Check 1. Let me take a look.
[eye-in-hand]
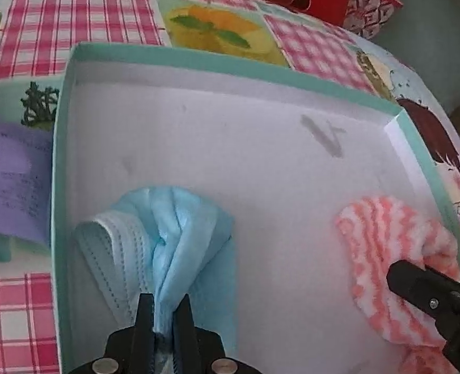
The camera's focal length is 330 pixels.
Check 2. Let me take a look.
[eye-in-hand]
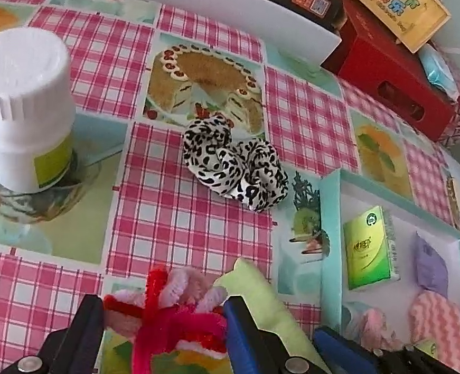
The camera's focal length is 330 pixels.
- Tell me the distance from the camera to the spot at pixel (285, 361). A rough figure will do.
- About 3 inches.
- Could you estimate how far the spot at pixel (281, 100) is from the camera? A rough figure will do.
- Depth: 13 inches.
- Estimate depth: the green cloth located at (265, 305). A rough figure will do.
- It's 8 inches away.
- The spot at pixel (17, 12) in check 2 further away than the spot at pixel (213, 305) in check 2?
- yes
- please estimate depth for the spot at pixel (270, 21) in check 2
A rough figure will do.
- Depth: 15 inches.
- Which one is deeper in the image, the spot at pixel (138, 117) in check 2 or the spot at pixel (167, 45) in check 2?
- The farther one is the spot at pixel (167, 45) in check 2.
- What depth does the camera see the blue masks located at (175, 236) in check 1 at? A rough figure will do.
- Around 5 inches.
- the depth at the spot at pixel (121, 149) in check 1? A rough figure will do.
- About 6 inches.
